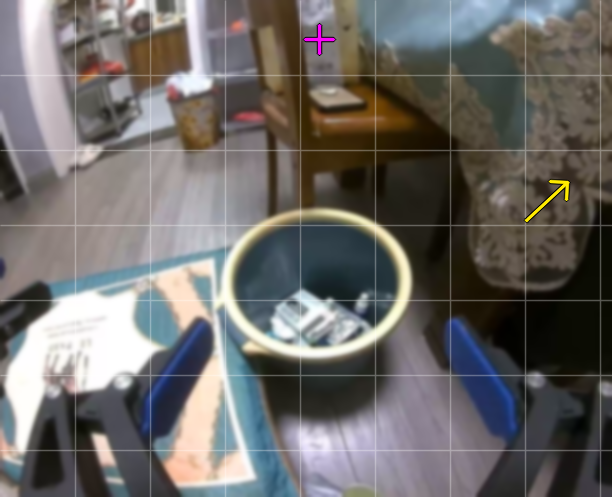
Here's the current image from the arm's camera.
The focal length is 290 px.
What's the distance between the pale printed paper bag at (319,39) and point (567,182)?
46.4 cm
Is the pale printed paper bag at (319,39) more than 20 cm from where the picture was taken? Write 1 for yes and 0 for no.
1
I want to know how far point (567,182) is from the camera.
17.5 cm
